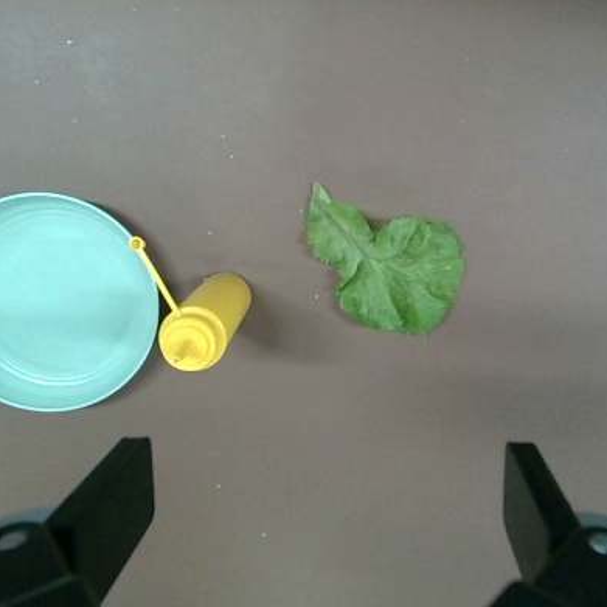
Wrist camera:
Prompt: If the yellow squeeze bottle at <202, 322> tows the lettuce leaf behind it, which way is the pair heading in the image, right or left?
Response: left

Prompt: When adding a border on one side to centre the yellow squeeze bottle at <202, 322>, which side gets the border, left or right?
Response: left

